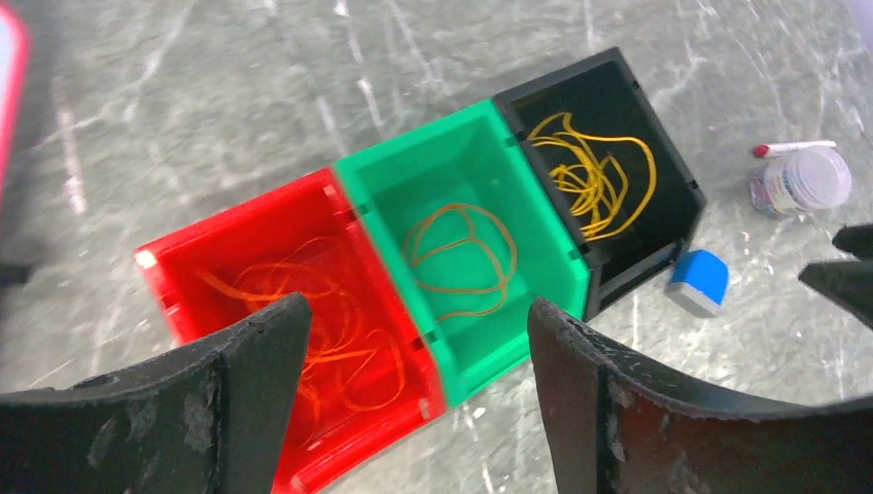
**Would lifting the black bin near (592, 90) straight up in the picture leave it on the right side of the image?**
yes

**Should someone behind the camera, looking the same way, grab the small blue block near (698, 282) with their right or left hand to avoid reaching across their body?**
right

